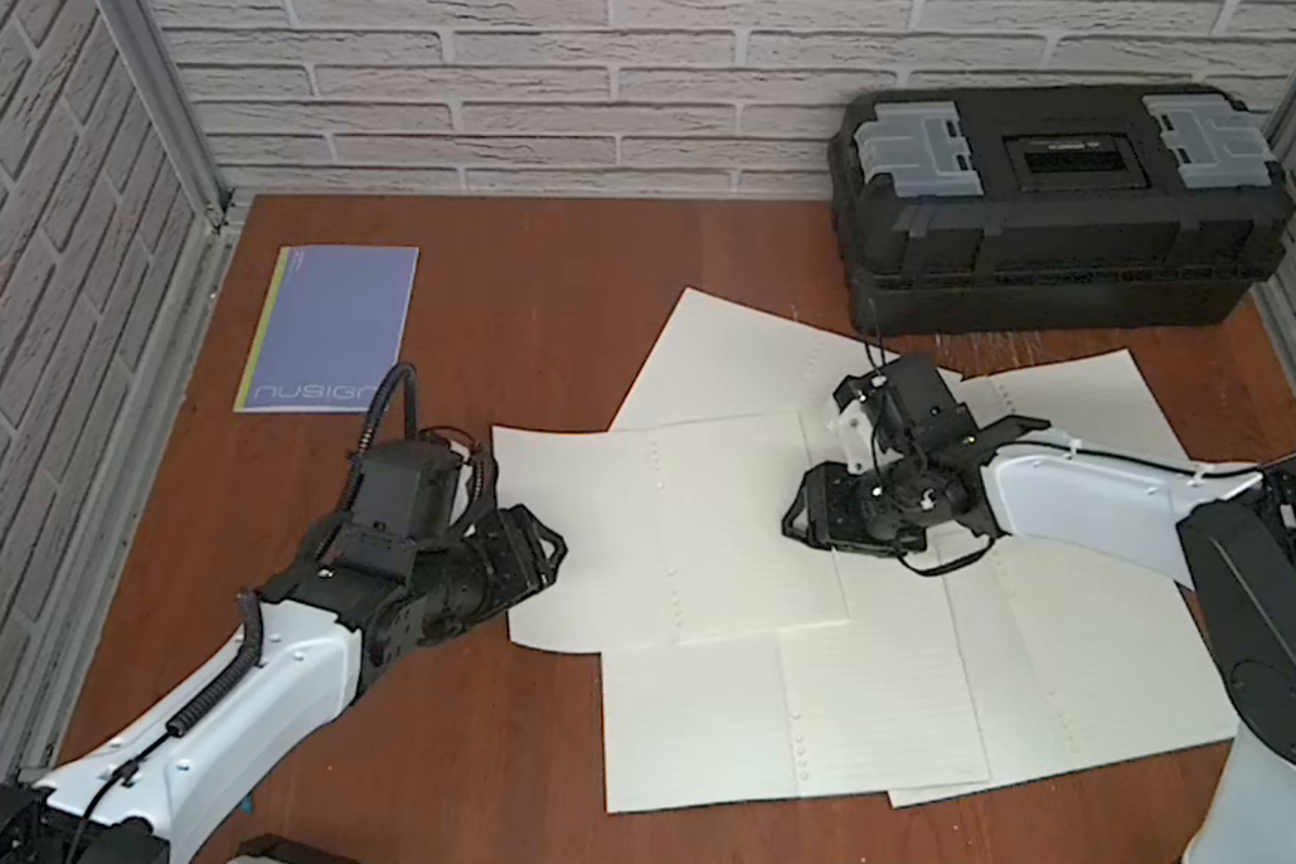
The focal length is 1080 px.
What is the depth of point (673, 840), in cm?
81.0
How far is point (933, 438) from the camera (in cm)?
77.7
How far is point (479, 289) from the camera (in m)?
1.155
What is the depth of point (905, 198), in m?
0.994
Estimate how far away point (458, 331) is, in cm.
111.4
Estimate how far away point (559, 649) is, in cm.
88.5
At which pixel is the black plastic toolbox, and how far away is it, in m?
(961, 210), 0.994 m
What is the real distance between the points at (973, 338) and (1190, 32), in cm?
38.3
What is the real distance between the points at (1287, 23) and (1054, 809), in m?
0.799
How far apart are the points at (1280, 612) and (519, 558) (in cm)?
48.4
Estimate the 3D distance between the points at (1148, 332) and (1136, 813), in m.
0.485
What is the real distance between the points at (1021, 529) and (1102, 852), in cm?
31.2
